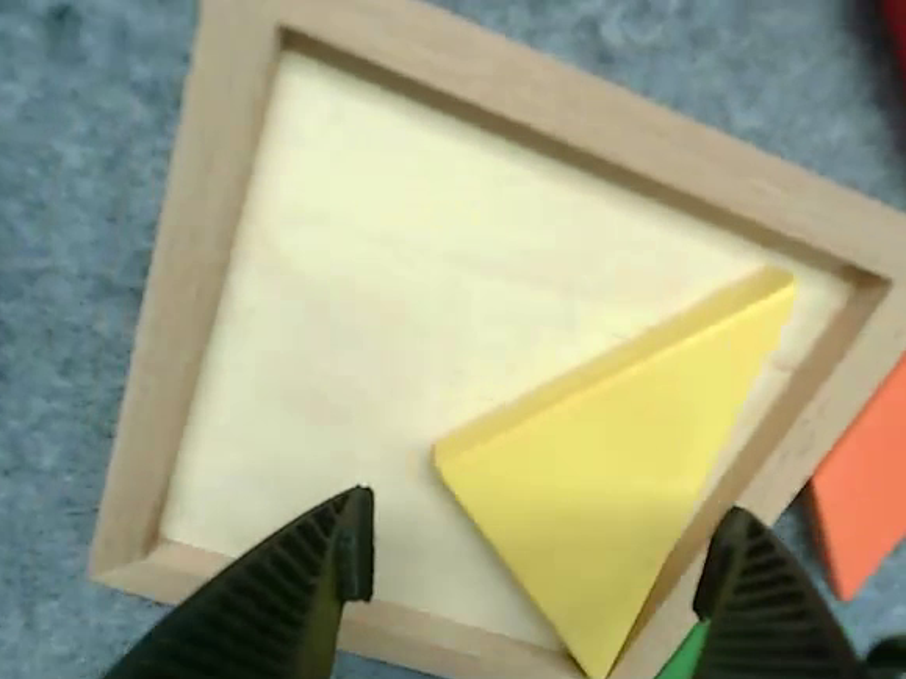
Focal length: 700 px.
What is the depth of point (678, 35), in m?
0.104
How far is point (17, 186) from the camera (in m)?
0.116
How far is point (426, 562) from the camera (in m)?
0.147
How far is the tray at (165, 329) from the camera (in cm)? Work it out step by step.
Real size ≈ 12.7 cm
Edge pixels: (152, 264), (829, 450)
Apparent size = sqrt((829 - 152)^2 + (450 - 264)^2) = 702 px
Distance from the camera = focal length * real size / apparent size = 700 * 12.7 / 702 = 12.7 cm
